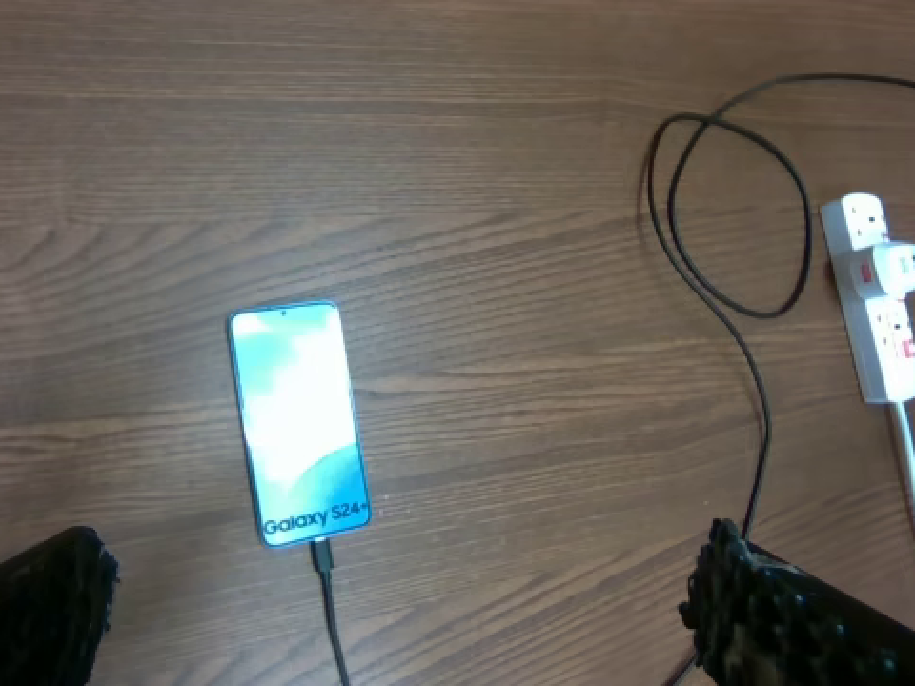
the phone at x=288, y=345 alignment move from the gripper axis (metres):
left 0.084 / down 0.115
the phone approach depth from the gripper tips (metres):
0.309
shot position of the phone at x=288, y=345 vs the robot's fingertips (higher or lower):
higher
